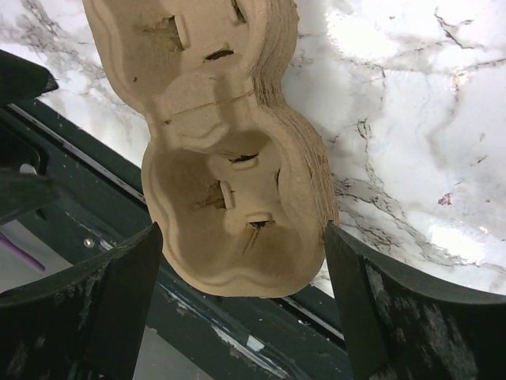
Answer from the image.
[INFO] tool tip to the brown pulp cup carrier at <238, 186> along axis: 55 mm.
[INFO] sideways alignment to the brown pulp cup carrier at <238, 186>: Left by 5 mm.
